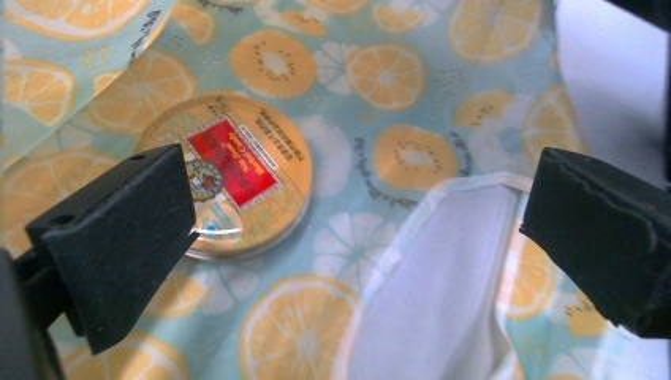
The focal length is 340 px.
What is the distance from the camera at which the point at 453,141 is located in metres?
0.193

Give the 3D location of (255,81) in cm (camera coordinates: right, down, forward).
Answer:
(-4.3, -5.9, 18.5)

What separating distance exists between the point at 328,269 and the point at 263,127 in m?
0.068

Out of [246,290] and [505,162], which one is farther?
[505,162]

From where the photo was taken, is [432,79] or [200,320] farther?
[432,79]

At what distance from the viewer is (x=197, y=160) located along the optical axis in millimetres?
134

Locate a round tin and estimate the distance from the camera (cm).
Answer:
(230, 173), 13.5 cm

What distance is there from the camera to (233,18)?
0.655 feet

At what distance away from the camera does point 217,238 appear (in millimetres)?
124

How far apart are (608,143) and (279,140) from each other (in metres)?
0.235

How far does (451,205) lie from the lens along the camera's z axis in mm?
181

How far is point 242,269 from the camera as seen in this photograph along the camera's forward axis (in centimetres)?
14.2

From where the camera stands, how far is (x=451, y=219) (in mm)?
177

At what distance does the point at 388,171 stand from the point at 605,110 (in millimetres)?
196

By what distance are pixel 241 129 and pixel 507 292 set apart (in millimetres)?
145

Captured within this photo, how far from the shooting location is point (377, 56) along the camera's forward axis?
211 mm

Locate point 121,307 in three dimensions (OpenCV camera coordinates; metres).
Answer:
(-0.041, 0.022, 0.065)

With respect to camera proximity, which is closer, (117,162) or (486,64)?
(117,162)
